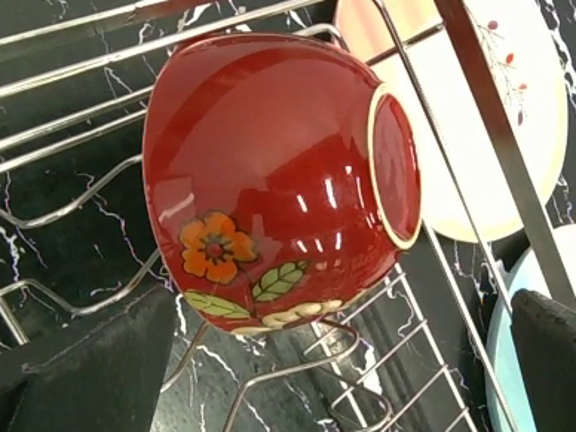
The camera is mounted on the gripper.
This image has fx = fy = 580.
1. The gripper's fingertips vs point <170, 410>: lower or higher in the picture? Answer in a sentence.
The gripper's fingertips are higher in the picture.
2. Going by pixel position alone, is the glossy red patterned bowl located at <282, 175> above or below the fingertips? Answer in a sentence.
In the camera image, the glossy red patterned bowl located at <282, 175> is above the fingertips.
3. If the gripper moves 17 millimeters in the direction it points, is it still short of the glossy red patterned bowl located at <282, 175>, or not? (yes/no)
yes
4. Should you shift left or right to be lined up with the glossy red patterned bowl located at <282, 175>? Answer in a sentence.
From the hand's current position, the glossy red patterned bowl located at <282, 175> is to the left.
